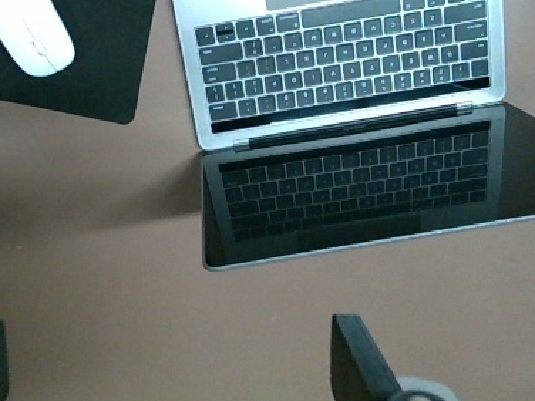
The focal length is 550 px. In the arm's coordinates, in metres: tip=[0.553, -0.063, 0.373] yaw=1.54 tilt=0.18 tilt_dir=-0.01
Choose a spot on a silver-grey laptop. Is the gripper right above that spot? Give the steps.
Silver-grey laptop: at (336, 14)
Spot straight below the gripper: (193, 84)
Error right in the image ≈ 0.133 m
Error up in the image ≈ 0.062 m
Image right, in the arm's axes = (cos(yaw), sin(yaw)) = (cos(1.54), sin(1.54)) = (0.031, 1.000)
Image up, in the arm's axes = (-sin(yaw), cos(yaw)) = (-1.000, 0.031)
Move = error right * image right + error up * image up = 0.133 * (0.031, 1.000) + 0.062 * (-1.000, 0.031) = (-0.058, 0.135) m
New position = tip + move = (0.553, -0.063) + (-0.058, 0.135) = (0.495, 0.072) m
Length of the move = sqrt((-0.058)^2 + 0.135^2) = 0.147 m
Lined up (within 0.02 m)? 0.147 >= 0.02, so no
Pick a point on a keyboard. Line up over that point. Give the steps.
Keyboard: at (273, 66)
Spot straight below the gripper: (193, 84)
Error right in the image ≈ 0.076 m
Error up in the image ≈ 0.016 m
Image right, in the arm's axes = (cos(yaw), sin(yaw)) = (cos(1.54), sin(1.54)) = (0.031, 1.000)
Image up, in the arm's axes = (-sin(yaw), cos(yaw)) = (-1.000, 0.031)
Move = error right * image right + error up * image up = 0.076 * (0.031, 1.000) + 0.016 * (-1.000, 0.031) = (-0.014, 0.076) m
New position = tip + move = (0.553, -0.063) + (-0.014, 0.076) = (0.539, 0.013) m
Length of the move = sqrt((-0.014)^2 + 0.076^2) = 0.077 m
Lined up to begin with (within 0.02 m)? 0.077 >= 0.02, so no
